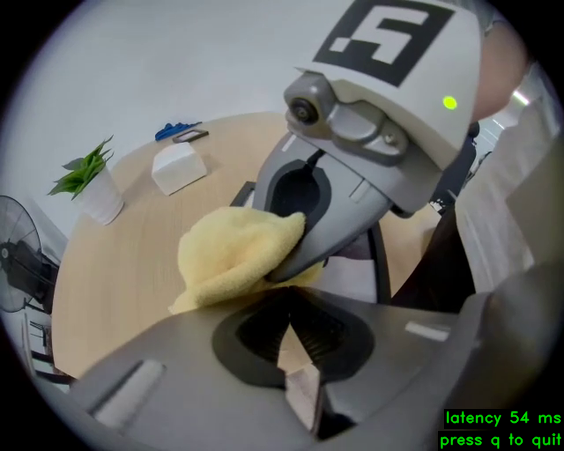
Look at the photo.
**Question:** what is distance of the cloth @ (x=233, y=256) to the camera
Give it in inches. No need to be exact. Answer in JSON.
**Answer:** {"value_in": 3}

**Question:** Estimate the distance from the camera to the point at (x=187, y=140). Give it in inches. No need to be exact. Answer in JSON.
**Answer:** {"value_in": 15}

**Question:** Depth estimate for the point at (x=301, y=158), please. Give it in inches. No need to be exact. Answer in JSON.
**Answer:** {"value_in": 4}

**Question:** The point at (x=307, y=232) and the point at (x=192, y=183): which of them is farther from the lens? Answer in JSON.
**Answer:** {"value": "point at (x=192, y=183)"}

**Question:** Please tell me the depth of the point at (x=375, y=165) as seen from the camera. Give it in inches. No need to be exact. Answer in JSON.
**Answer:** {"value_in": 3}

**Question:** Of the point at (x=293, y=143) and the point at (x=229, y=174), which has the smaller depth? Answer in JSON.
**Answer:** {"value": "point at (x=293, y=143)"}

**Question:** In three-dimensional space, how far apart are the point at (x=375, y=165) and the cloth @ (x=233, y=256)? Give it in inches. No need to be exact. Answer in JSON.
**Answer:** {"value_in": 4}

